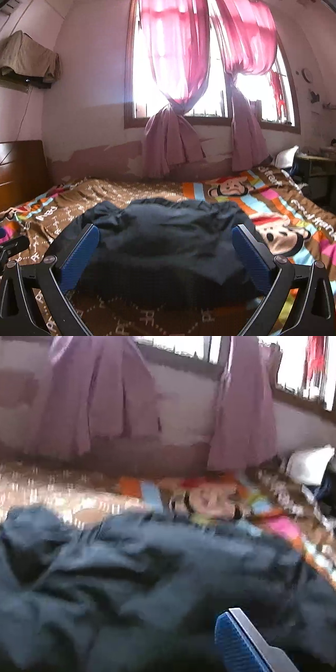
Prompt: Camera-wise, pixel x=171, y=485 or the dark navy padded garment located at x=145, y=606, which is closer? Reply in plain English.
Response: The dark navy padded garment located at x=145, y=606 is nearer.

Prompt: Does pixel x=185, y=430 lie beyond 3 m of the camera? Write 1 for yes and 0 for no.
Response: 0

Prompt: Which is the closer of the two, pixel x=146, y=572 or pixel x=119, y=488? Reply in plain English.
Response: I'd say pixel x=146, y=572.

